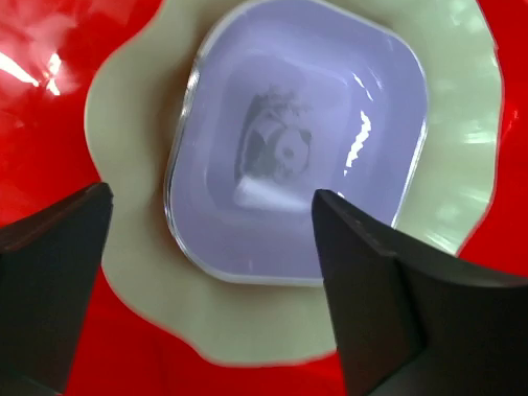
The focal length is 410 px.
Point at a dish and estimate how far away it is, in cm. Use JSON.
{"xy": [305, 100], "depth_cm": 24.0}
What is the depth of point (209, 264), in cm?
20.3
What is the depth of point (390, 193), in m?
0.245
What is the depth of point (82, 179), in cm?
22.3
